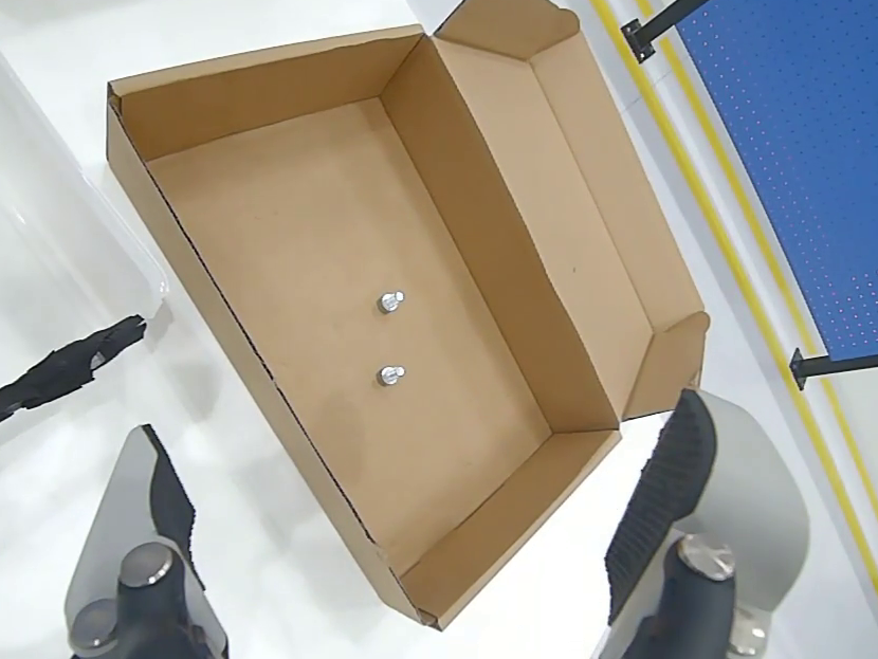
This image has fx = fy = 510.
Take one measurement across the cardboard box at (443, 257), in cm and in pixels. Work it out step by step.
Actual span ≈ 33.3 cm
Endpoints: (313, 42), (579, 481)
Span in pixels = sqrt((579 - 313)^2 + (481 - 42)^2) = 513 px
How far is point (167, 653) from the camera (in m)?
0.066
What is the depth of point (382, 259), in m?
0.374
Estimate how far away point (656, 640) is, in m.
0.067
